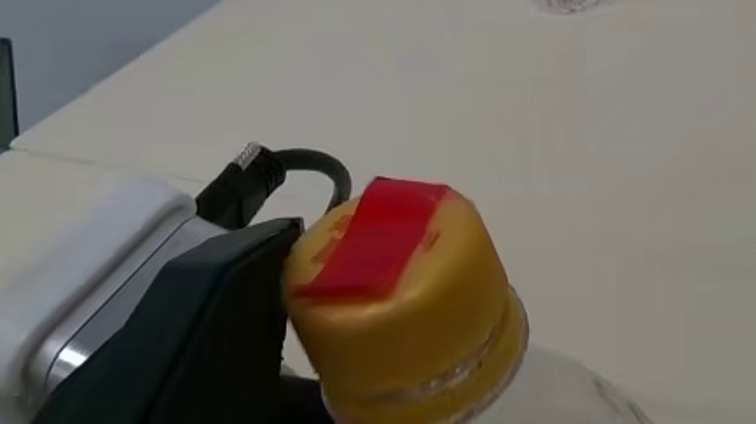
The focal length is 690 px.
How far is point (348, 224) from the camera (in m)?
0.093
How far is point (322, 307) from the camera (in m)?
0.084
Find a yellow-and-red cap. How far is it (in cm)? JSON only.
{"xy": [405, 302], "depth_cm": 8.1}
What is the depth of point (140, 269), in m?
0.126
